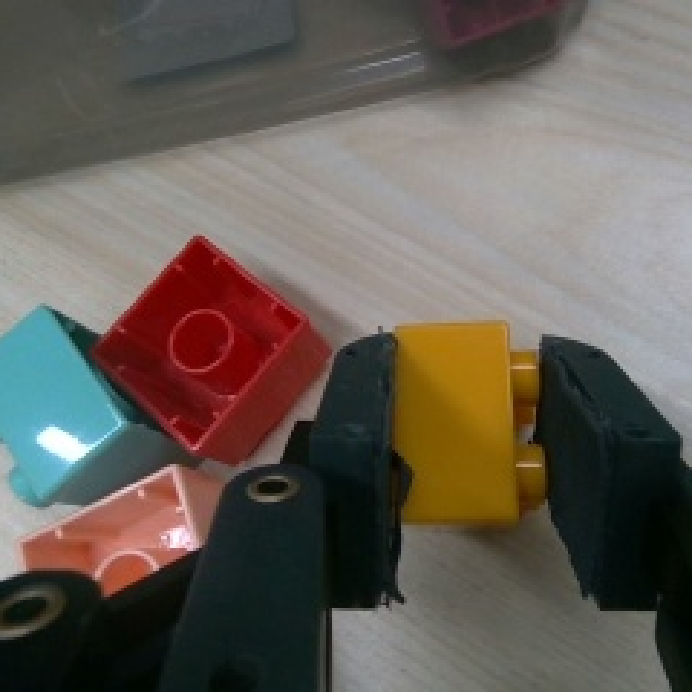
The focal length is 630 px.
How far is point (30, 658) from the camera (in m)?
0.049
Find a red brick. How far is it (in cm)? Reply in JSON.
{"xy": [209, 347], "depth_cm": 12.2}
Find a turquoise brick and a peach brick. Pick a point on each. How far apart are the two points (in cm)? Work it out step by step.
Turquoise brick: at (50, 405), depth ≈ 10.8 cm
Peach brick: at (113, 531), depth ≈ 11.2 cm
Gap across the image ≈ 2.5 cm
Depth gap = 11.2 − 10.8 = 0.4 cm
Total distance = √(gap across the image² + depth gap²) = √(2.5² + 0.4²) = 2.5 cm
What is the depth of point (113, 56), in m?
0.173
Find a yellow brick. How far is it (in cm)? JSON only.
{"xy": [454, 419], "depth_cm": 9.2}
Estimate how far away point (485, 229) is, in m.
0.143
